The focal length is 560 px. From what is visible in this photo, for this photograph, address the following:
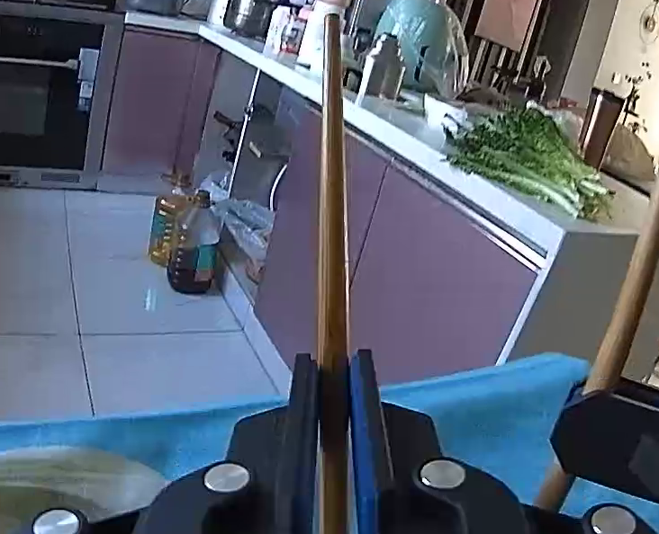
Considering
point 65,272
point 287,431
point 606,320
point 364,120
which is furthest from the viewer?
point 65,272

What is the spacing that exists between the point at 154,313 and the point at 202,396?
1.287 ft

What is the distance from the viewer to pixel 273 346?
1526mm

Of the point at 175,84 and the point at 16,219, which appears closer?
the point at 16,219

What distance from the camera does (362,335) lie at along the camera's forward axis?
108.7cm

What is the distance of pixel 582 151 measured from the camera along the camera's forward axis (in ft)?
3.593

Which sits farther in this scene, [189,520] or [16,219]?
[16,219]

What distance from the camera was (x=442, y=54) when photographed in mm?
1598

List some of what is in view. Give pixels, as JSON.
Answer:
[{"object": "wooden chopstick", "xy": [333, 205]}]

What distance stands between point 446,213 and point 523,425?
497 millimetres

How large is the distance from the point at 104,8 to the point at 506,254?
1990 mm

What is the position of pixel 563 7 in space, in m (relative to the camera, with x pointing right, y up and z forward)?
(1.865, 2.031, 3.773)

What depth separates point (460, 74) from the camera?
1.669m

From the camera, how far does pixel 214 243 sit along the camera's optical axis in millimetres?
1814

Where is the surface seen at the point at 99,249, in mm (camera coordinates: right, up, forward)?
(-849, 56, 1928)

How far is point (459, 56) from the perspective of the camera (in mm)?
1650

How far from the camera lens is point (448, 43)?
1598 mm

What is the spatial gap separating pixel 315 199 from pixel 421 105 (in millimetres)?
391
